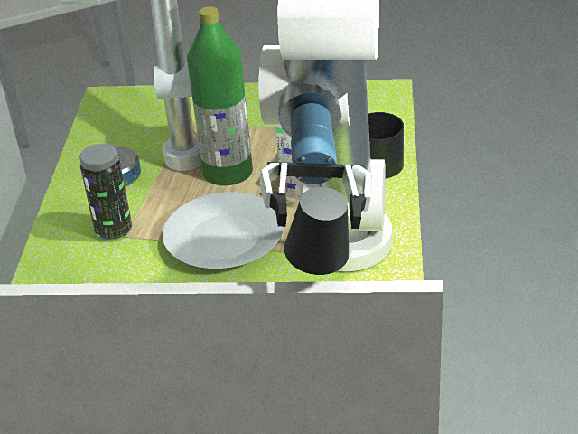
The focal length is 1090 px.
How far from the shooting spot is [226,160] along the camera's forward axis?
184.0 cm

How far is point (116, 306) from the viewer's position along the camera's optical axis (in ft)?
4.412

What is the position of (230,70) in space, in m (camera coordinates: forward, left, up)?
(1.743, 0.094, 0.236)

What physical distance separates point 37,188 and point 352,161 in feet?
6.554

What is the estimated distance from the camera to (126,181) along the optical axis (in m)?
1.884

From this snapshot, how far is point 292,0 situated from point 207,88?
0.459 metres

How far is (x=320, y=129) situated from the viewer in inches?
54.13

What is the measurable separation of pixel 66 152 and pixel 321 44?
0.800 meters

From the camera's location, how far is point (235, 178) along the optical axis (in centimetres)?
186.7

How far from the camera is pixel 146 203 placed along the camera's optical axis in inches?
72.68

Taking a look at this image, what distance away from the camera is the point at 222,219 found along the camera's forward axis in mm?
1793

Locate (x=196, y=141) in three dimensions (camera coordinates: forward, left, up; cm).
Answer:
(192.3, 16.4, 13.4)

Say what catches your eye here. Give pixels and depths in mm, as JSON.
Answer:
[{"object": "plate", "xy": [221, 231], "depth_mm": 1768}, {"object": "cup", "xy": [319, 232], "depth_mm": 1252}]

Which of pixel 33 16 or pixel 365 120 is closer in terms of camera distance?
pixel 365 120

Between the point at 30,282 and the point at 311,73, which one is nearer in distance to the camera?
the point at 311,73

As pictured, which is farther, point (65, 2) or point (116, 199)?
point (65, 2)

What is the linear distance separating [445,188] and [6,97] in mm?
1592

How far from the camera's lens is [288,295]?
51.83 inches
